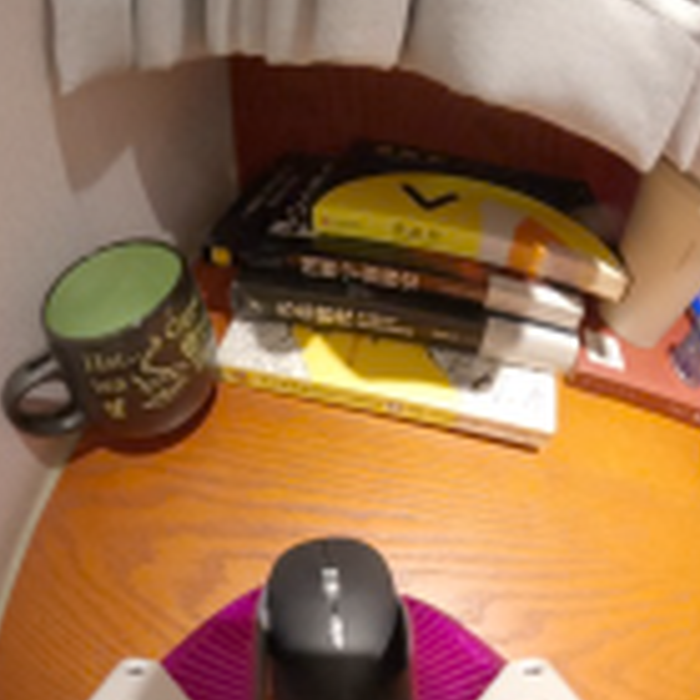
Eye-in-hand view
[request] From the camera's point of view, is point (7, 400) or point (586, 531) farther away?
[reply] Point (586, 531)
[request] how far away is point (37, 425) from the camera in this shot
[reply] ~19.3 cm
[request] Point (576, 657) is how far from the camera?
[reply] ~17.1 cm
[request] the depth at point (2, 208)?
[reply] ~15.6 cm
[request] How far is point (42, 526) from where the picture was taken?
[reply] ~20.3 cm
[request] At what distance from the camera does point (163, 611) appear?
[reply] ~18.0 cm
